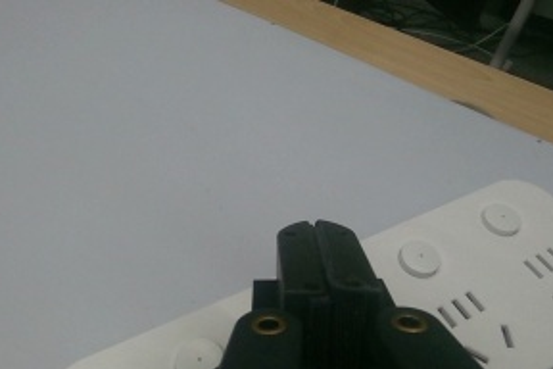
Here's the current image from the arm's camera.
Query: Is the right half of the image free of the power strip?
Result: No
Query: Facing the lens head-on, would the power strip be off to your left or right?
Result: Left
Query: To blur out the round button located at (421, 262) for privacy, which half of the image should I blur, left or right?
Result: Right
